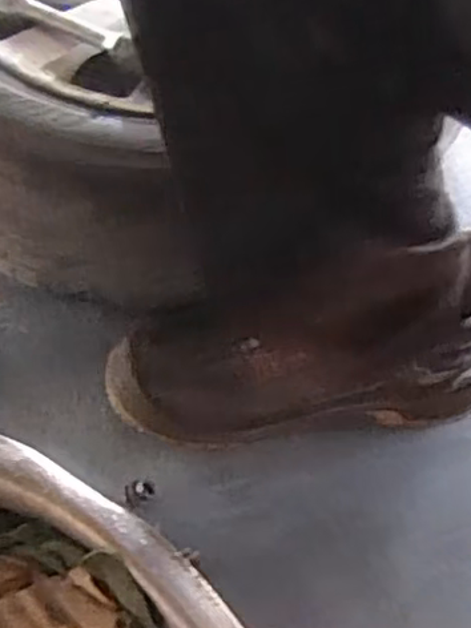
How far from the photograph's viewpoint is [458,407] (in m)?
0.655

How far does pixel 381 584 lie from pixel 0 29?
52.2 cm

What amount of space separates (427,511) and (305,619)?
0.135 metres

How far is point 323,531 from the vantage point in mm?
595

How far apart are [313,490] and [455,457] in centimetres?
11.9

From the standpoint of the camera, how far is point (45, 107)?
599mm

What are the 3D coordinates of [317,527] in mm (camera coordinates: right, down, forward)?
(61, 161, 596)

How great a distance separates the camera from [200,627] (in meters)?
0.393

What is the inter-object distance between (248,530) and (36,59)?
0.398 metres

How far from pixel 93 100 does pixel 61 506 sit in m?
0.331

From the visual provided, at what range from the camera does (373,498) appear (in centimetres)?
61.8

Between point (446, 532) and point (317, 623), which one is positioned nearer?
point (317, 623)

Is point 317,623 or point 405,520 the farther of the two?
point 405,520

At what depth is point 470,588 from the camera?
0.584 m

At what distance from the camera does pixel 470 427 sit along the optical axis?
65.4cm

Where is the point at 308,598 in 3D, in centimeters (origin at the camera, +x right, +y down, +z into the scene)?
(5.2, 20.3, 56.0)

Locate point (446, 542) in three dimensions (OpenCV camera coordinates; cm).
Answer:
(15.8, 17.3, 60.4)

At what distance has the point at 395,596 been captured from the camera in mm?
571

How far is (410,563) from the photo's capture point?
0.591 metres

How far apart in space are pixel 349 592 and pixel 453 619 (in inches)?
2.97
